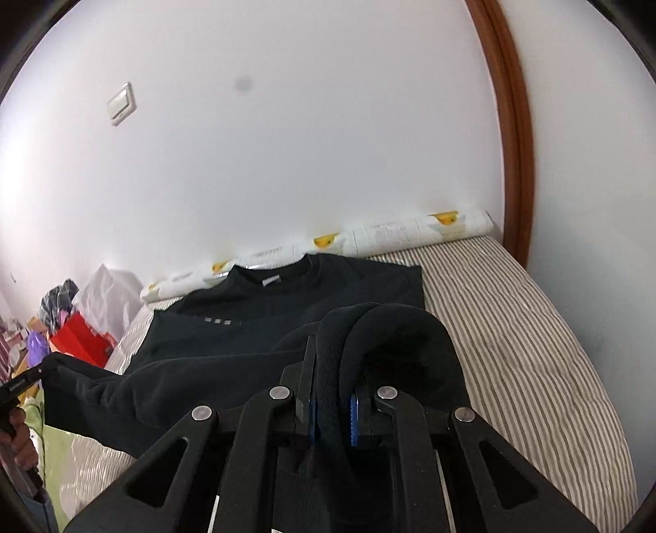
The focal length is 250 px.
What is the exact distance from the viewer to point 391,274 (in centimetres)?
38.0

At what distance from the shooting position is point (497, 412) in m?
0.190

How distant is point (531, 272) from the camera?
0.439 m

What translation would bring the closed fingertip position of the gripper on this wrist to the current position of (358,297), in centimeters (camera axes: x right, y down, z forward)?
(3.7, -0.9, 23.3)

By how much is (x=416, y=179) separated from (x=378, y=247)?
0.495ft

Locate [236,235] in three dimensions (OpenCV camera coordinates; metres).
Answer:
(-0.203, -0.089, 0.509)

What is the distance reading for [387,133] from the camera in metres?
0.393

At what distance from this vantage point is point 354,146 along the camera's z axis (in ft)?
1.351

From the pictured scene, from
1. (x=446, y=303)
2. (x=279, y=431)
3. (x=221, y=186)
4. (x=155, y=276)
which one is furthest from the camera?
(x=155, y=276)

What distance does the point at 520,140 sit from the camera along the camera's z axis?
1.076 feet

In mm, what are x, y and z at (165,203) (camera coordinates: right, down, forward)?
(-368, -164, 456)

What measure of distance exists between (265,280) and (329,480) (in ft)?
1.353

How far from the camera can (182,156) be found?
1.332 feet

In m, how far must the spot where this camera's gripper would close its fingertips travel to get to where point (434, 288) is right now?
0.281

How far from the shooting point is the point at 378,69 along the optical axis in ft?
1.060

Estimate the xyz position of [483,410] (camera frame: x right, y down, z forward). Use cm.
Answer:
(15.4, 13.5, 19.8)

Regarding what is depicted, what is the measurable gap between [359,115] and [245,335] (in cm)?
41.0

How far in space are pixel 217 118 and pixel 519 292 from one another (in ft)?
1.956

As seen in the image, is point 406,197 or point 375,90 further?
point 406,197

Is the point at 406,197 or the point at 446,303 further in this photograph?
the point at 406,197

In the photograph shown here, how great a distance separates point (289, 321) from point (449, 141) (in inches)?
16.73

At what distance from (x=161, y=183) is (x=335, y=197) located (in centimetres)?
38.1

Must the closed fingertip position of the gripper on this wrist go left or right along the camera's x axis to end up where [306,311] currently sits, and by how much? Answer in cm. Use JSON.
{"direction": "left", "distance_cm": 3.9}

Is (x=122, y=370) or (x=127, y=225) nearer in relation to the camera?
(x=122, y=370)

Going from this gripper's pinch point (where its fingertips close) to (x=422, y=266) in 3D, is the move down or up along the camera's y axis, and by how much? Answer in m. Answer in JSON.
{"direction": "up", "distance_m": 0.056}

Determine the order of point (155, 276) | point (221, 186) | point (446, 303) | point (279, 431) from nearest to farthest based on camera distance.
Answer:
point (279, 431)
point (446, 303)
point (221, 186)
point (155, 276)

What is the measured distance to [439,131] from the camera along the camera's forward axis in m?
0.381
